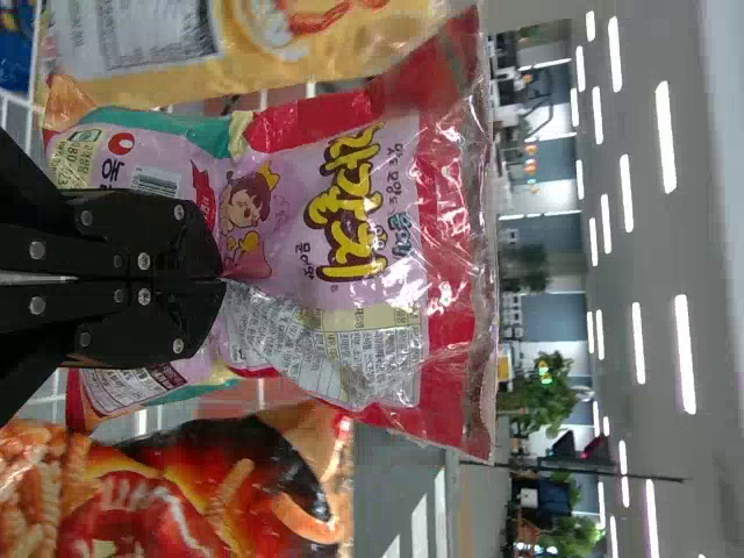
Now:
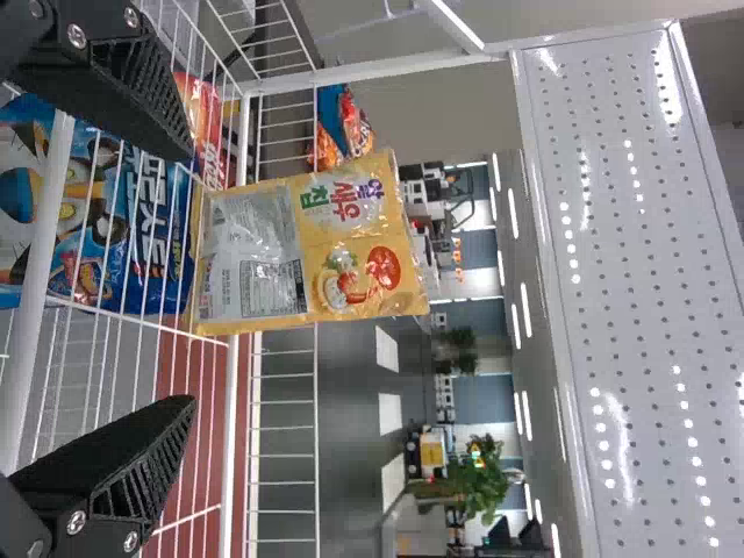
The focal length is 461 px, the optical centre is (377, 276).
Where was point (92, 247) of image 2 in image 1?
out of view
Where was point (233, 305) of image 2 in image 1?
[89, 45]
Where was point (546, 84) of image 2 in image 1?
out of view
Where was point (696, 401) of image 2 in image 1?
out of view
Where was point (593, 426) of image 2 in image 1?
out of view
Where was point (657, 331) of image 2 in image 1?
out of view
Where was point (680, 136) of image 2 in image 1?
out of view
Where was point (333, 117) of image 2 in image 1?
out of view
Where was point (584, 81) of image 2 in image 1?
out of view
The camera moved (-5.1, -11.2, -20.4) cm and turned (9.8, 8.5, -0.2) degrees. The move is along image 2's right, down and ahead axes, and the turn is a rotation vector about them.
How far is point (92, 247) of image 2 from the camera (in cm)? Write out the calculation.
In image 1: out of view, so can't triangulate
Depth by eye ≈ 44.6 cm
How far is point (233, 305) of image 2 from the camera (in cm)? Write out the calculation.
In image 1: (89, 45)
Lens distortion: small
Without the rotation = (89, 45) rotated by (-9.8, -8.5, 0.2) degrees = (10, 117)
Shift in x = 10 - 233 = -223 px
Pixels from centre = 10 - 377 = -367 px
Depth = (focal length * move right - pixels from centre * move ahead) / shift = (461 * (-5.1) - (-367) * (-20.4)) / (-223) = (-2351.1 - 7486.8) / (-223) = -9837.9 / (-223) = 44.1 cm
